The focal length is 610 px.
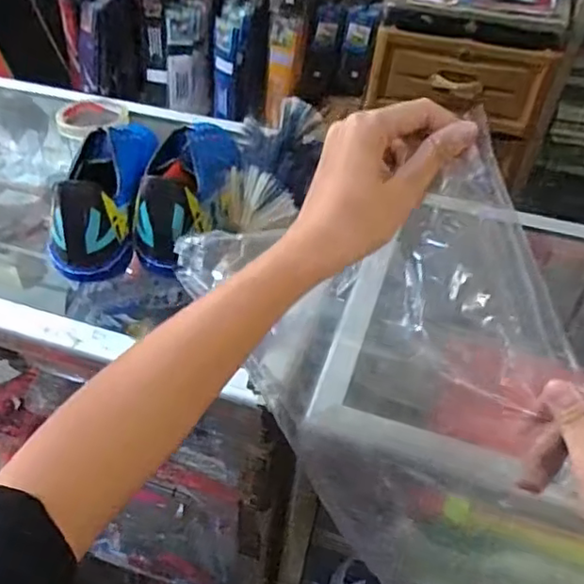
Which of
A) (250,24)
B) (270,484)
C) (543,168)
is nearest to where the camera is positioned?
(270,484)

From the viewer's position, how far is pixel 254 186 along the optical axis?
639mm

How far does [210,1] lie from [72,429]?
200.7 cm

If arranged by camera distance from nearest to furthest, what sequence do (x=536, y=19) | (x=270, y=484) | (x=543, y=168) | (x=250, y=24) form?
(x=270, y=484) < (x=536, y=19) < (x=543, y=168) < (x=250, y=24)

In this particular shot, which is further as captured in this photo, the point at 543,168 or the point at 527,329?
the point at 543,168

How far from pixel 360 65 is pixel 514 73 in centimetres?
60.3

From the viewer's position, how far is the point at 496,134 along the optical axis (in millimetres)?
1679

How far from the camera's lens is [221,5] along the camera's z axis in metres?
2.028

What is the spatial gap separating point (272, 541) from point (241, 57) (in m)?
1.748

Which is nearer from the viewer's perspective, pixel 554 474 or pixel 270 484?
pixel 554 474

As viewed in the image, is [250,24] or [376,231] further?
[250,24]

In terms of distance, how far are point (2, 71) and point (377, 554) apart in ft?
7.979

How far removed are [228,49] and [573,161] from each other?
1068 millimetres

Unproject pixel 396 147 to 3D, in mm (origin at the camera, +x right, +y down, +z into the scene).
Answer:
(62, -87, 405)

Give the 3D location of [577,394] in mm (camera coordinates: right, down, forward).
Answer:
(156, 59, 350)

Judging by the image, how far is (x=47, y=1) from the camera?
2.105 m

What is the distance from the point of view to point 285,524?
0.601 meters

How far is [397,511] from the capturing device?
0.565 meters

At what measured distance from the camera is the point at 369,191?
14.45 inches

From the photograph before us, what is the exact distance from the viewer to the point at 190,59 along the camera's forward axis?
2.123 m

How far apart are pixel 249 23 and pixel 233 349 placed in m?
1.983

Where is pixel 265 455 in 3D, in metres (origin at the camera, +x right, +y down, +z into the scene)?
(-0.025, 0.145, 0.522)

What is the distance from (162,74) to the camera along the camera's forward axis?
7.484 feet
